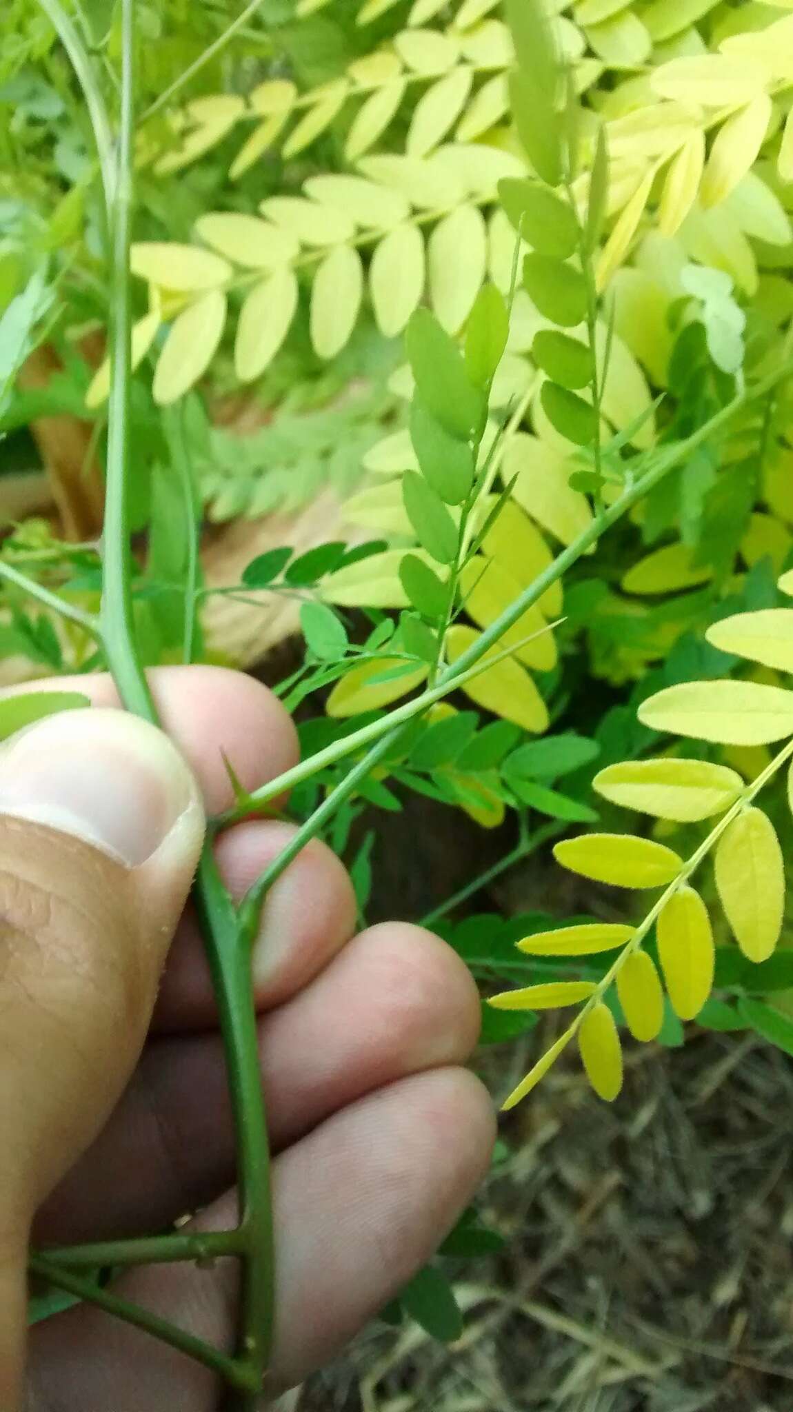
- Which would the camera see as farther away: the spot at pixel [652, 323] or the yellow leaflet @ [751, 883]?
- The spot at pixel [652, 323] is more distant.
- Which would the camera see as farther away: the small oval leaflet @ [670, 788] or the spot at pixel [445, 1100]?
- The spot at pixel [445, 1100] is more distant.
- The spot at pixel [323, 204] is how far from the camera? Measure in millimeters.
- I'd say 351mm.
